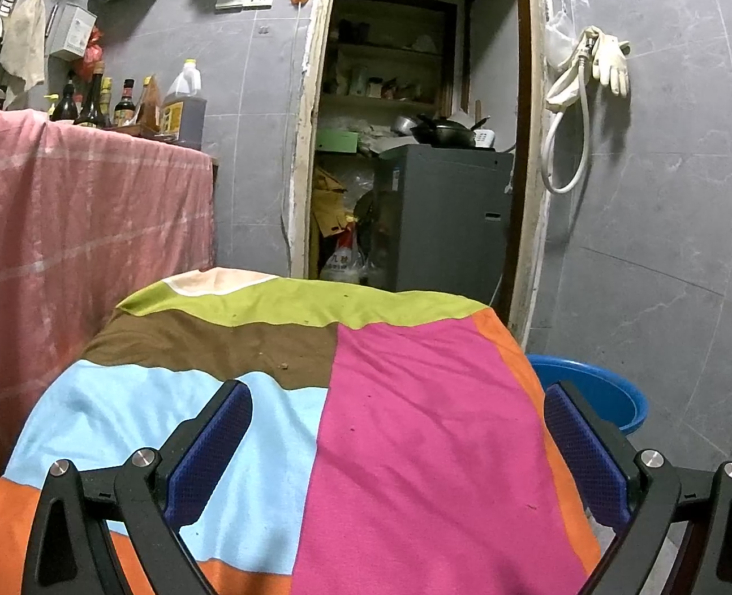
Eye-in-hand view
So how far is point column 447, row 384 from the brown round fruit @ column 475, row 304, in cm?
not visible
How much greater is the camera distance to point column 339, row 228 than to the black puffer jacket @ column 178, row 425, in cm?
not in frame
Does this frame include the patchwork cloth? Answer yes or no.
yes
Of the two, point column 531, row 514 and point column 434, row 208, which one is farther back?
point column 434, row 208
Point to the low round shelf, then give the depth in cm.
not in the image
